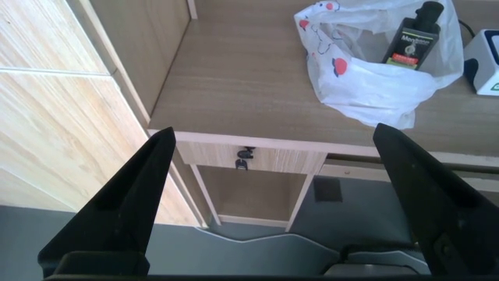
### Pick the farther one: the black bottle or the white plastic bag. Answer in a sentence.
Comparing how far the black bottle and the white plastic bag are from the camera, the farther is the white plastic bag.

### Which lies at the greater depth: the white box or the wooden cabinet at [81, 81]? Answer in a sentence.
Looking at the white box and the wooden cabinet at [81, 81], the one further back is the white box.

